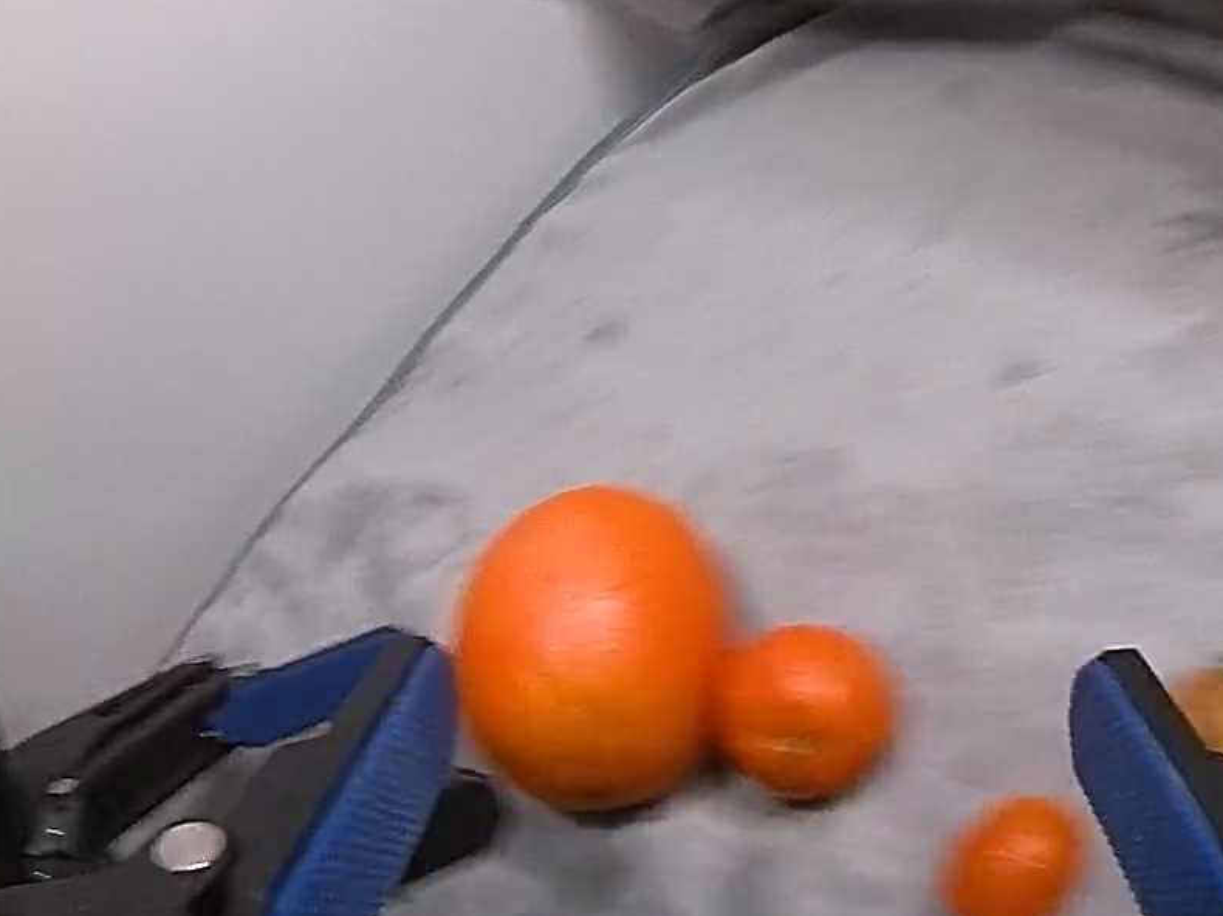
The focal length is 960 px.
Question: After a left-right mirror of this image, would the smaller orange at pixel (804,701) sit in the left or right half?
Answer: Left.

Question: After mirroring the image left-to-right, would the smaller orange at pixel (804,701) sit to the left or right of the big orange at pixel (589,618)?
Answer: Left.

